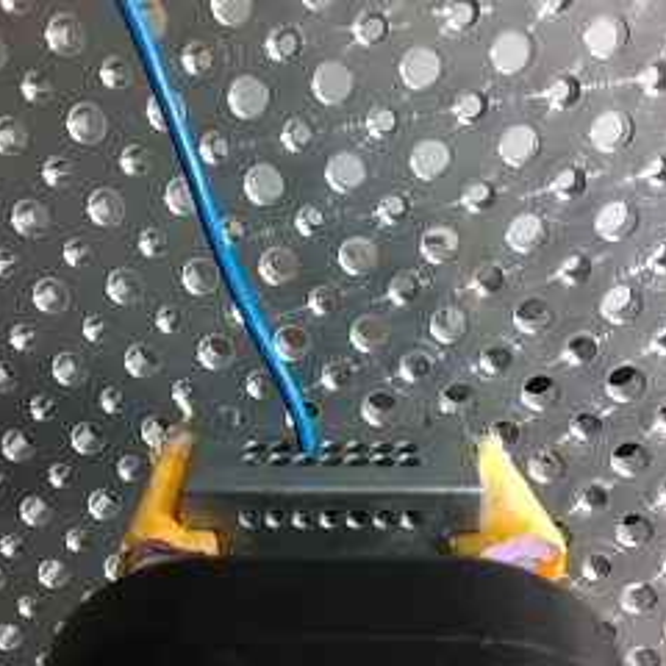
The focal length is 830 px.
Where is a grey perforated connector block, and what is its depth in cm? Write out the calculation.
Pixel: (367, 498)
Edges: (184, 491), (481, 491)
Size in pixels = 481 - 184 = 297 px
True size ~ 4.0 cm
Depth = focal length * true size / size in pixels = 830 * 4.0 / 297 = 11.2 cm
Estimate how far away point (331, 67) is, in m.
0.191
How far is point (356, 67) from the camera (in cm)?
19.0
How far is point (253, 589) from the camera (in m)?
0.080
